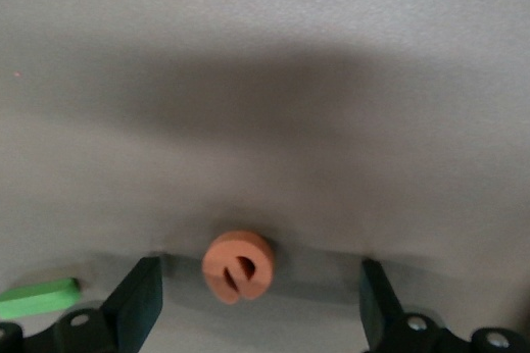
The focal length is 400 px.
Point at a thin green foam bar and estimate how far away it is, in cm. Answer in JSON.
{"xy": [54, 296], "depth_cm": 14.9}
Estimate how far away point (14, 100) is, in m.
0.138
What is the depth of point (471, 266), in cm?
14.6
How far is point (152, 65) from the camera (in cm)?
13.4
